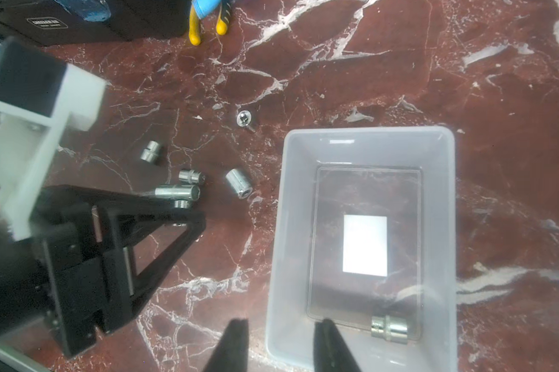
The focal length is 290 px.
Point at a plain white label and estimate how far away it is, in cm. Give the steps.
Position in the image: (363, 229)
Opposite edges: (343, 245), (386, 246)
Span in pixels = √((386 − 343)² + (246 − 245)²) = 43 px
True span ≈ 3.5 cm
Depth = focal length × true span ÷ span in pixels = 290 × 3.5 ÷ 43 = 23.6 cm
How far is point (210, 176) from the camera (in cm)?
31.5
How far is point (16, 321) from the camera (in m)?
0.143
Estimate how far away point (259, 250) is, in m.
0.278
